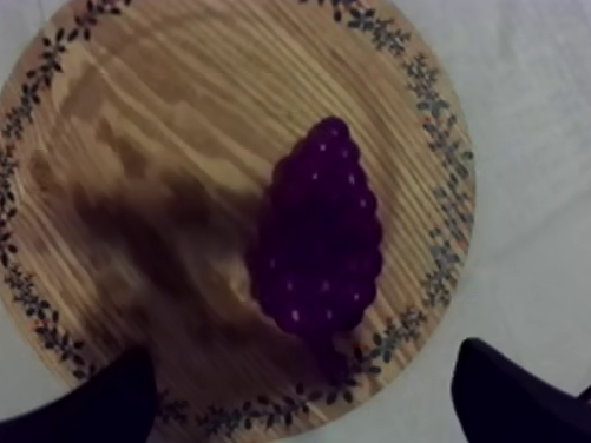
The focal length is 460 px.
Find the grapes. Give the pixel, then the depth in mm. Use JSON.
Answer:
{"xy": [321, 230], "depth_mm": 273}

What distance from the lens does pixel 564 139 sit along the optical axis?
28.2 centimetres

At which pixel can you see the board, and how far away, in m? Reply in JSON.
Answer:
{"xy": [159, 105], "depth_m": 0.276}

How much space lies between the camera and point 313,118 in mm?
279

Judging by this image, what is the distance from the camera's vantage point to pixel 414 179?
0.913 feet

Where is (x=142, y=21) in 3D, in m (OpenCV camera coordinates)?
(-0.102, -0.133, 0.271)

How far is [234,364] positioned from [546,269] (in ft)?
0.733

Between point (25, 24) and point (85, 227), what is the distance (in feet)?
0.528

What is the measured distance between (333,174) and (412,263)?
0.243 ft

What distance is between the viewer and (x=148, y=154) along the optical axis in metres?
0.277

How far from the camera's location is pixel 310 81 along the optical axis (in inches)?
10.89

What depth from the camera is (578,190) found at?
28.3cm

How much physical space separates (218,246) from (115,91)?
124 millimetres

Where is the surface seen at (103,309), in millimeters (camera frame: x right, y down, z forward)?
(-128, 58, 280)

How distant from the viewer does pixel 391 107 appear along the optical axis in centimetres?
27.7

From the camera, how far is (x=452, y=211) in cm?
27.7
